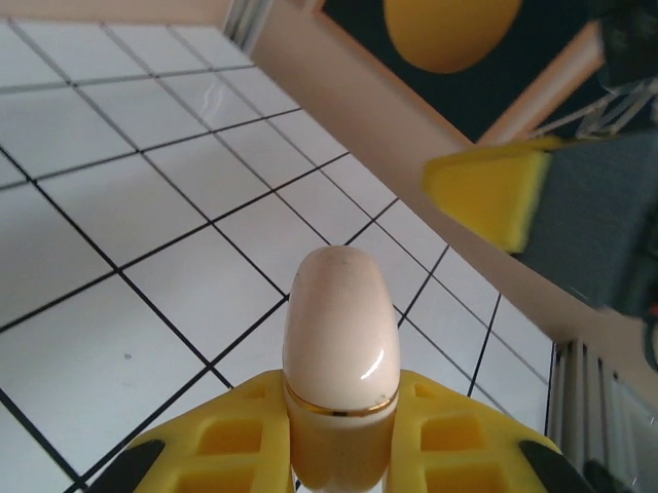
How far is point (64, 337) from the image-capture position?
0.841ft

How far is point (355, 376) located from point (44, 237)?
0.998 ft

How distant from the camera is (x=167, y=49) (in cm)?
52.5

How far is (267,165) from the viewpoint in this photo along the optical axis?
482mm

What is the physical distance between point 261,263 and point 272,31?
463mm

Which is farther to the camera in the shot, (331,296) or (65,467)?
(65,467)

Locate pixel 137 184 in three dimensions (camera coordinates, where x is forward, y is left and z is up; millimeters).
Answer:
(364, 171, 58)

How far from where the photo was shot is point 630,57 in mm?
161

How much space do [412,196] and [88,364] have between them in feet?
1.71

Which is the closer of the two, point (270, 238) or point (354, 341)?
point (354, 341)

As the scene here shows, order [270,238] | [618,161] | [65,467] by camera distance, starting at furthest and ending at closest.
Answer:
[270,238], [65,467], [618,161]

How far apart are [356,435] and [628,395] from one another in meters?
0.70

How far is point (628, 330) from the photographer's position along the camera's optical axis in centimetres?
58.0

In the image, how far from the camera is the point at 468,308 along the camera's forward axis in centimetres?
51.4

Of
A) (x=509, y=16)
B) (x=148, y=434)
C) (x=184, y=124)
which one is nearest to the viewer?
(x=148, y=434)

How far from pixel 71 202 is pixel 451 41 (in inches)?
19.58

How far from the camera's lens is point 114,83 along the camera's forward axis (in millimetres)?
431

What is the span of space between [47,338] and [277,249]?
20.5 centimetres

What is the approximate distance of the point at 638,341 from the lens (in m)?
0.58

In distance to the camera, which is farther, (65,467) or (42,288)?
(42,288)

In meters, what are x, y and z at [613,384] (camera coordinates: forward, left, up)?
(0.584, -0.415, -0.197)

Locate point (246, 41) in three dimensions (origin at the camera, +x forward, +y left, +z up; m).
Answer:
(0.667, 0.133, 0.343)

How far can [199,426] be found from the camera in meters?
0.07
